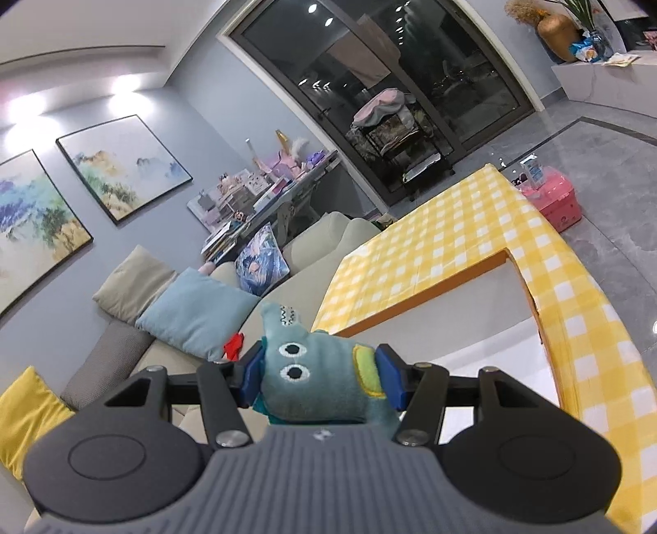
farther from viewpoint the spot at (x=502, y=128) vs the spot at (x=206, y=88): the spot at (x=206, y=88)
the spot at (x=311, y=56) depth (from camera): 2.13 m
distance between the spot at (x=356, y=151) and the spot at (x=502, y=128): 1.32 m
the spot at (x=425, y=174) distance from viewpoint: 2.28 m
